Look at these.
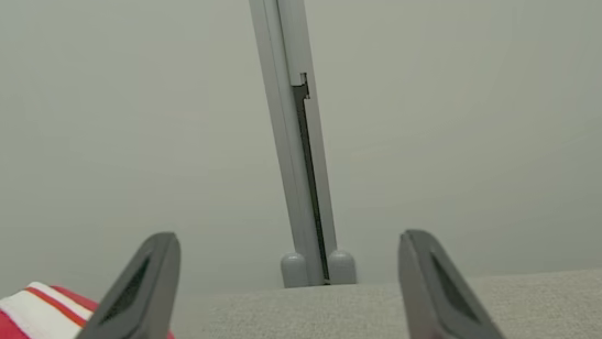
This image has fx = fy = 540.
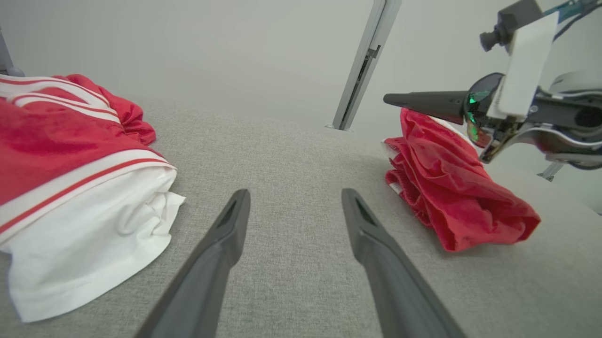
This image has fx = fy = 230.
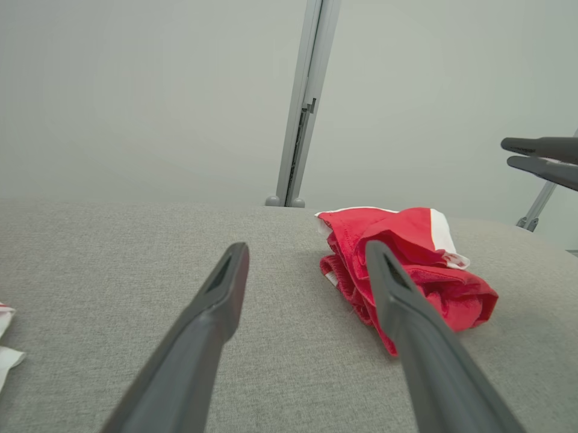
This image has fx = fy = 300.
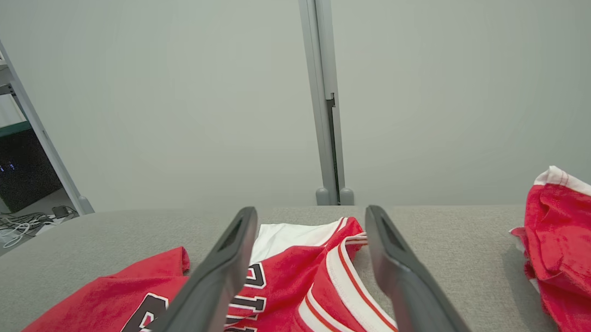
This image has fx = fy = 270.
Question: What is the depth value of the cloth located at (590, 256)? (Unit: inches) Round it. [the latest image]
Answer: 8 inches

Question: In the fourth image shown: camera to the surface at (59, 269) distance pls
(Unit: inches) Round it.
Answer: 15 inches

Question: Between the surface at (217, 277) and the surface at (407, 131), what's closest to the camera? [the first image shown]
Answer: the surface at (407, 131)

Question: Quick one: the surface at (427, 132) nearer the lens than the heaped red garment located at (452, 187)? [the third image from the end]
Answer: no

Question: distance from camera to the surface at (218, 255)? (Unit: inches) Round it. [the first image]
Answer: 32 inches

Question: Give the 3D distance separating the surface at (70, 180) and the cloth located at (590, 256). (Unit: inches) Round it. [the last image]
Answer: 52 inches

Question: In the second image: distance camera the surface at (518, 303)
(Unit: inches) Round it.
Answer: 8 inches

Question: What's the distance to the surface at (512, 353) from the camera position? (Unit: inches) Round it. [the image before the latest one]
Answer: 10 inches

